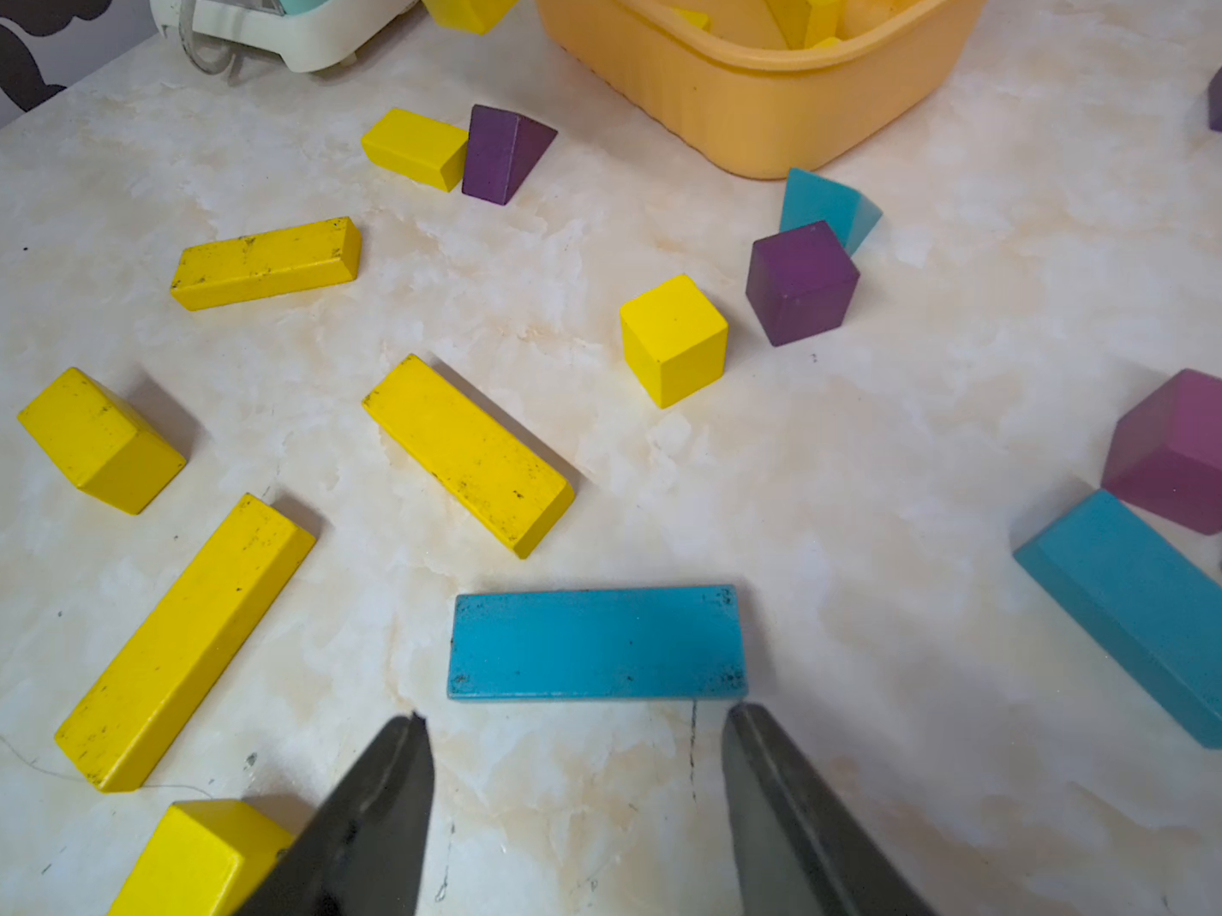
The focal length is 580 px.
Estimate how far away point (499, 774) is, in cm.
17.7
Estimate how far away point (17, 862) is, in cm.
18.6
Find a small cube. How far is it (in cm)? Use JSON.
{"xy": [1206, 459], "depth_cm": 16.1}
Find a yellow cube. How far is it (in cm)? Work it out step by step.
Position in the image: (109, 452)
Opposite edges: (45, 391), (154, 496)
Size in the image = √((154 − 45)² + (496 − 391)²) = 151 px
Actual size ≈ 6.2 cm
Depth = focal length × actual size ÷ size in the image = 580 × 6.2 ÷ 151 = 23.8 cm
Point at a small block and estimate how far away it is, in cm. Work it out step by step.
Position in the image: (143, 698)
Opposite edges: (147, 618), (219, 673)
Size in the image = √((219 − 147)² + (673 − 618)²) = 91 px
Actual size ≈ 3.2 cm
Depth = focal length × actual size ÷ size in the image = 580 × 3.2 ÷ 91 = 20.4 cm
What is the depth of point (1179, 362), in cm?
20.7
